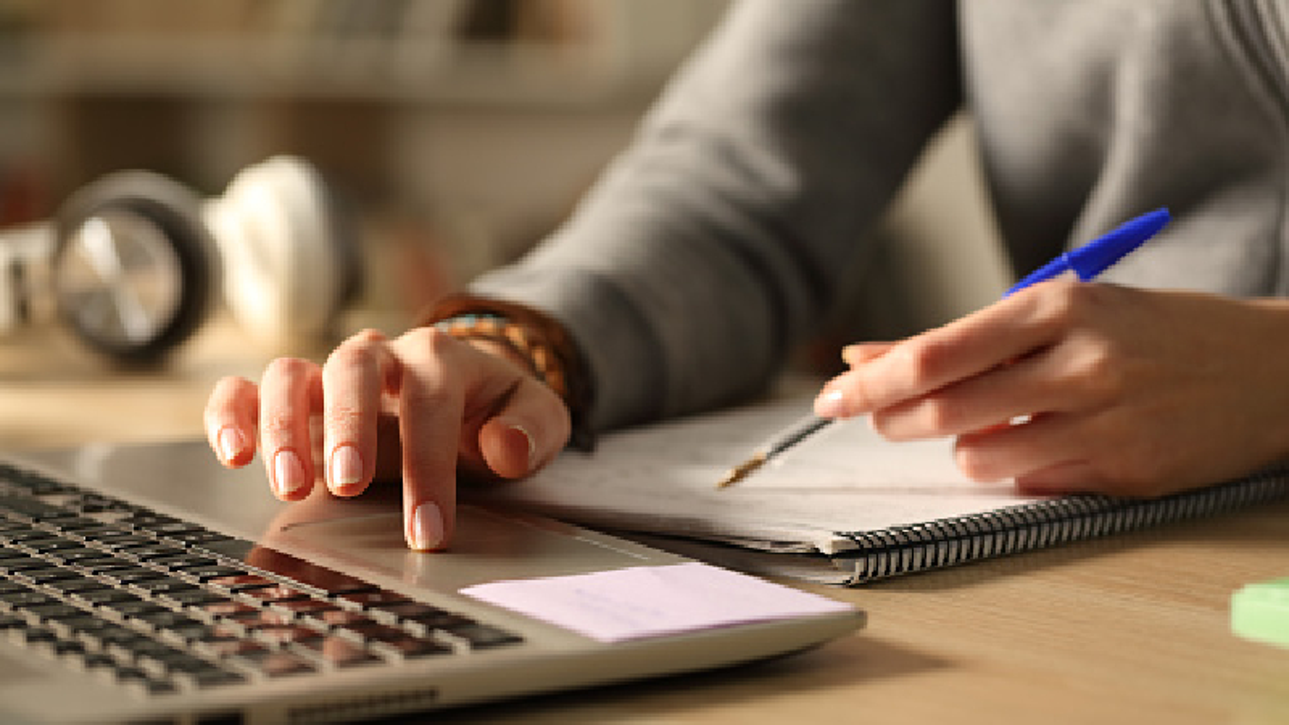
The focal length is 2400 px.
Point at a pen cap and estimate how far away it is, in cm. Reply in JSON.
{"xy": [1114, 245], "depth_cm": 67.6}
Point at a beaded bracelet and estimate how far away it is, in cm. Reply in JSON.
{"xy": [527, 347], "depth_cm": 76.0}
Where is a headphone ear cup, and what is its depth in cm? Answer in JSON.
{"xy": [134, 265], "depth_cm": 103.2}
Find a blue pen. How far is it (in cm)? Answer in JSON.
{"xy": [1056, 268], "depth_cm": 67.8}
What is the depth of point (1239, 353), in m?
0.687
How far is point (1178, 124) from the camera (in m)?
0.812
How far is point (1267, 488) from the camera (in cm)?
70.0
